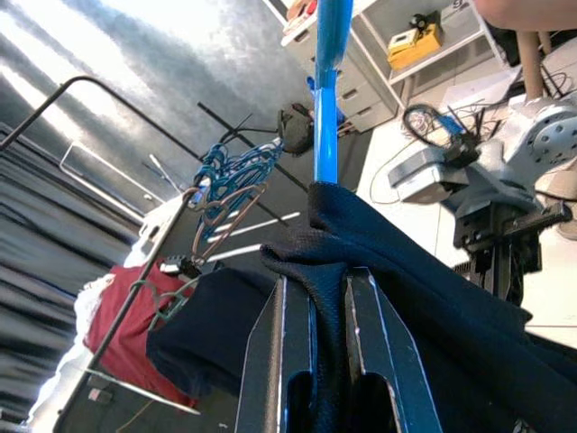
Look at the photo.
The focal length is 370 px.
Query: What depth would a depth sensor at the camera report for the spot at (431, 410) in centimeters?
Result: 6.0 centimeters
Query: What depth would a depth sensor at the camera report for the spot at (376, 331) in centimeters?
Result: 7.1 centimeters
Query: What depth would a depth sensor at the camera report for the spot at (313, 281) in centimeters?
Result: 8.3 centimeters
Query: What depth would a depth sensor at the camera report for the spot at (272, 262) in centimeters?
Result: 9.4 centimeters
Query: What depth would a depth sensor at the camera report for the spot at (345, 355) in centimeters?
Result: 7.4 centimeters
